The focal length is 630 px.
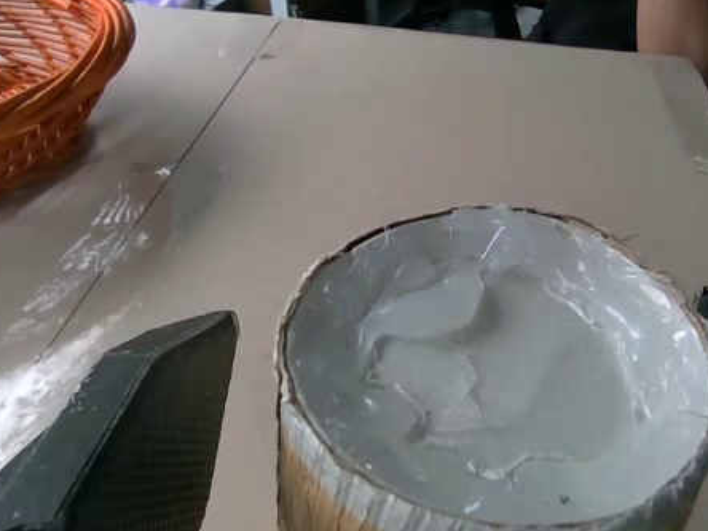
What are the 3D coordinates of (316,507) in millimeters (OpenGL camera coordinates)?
(-4, -27, -70)

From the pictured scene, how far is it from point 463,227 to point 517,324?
18 mm

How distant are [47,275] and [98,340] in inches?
2.27

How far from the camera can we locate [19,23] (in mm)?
429

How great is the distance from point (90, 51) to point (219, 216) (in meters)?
0.108

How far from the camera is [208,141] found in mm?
418

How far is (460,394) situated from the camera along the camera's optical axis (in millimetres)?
74

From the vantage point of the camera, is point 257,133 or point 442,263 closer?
point 442,263

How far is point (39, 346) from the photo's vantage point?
0.285 m

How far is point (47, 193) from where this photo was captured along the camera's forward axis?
37.2cm

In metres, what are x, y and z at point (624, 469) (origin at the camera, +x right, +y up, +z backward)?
(0.029, -0.022, -0.064)

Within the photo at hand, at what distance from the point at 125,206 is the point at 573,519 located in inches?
13.57

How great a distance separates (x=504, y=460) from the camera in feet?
0.218

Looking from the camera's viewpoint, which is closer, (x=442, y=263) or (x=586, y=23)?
(x=442, y=263)

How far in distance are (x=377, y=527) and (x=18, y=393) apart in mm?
246

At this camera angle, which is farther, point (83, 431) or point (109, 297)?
point (109, 297)

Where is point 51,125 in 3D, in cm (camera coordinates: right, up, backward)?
(-15.8, 7.4, -34.7)

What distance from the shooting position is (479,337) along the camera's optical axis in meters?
0.080

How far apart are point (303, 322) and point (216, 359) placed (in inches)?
0.77

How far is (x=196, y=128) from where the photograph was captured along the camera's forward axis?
0.430 metres

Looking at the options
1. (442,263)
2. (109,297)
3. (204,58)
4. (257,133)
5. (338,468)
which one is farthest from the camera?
(204,58)

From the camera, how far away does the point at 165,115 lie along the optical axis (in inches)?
17.44

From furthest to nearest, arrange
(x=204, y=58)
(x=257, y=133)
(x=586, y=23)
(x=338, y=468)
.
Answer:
(x=586, y=23), (x=204, y=58), (x=257, y=133), (x=338, y=468)
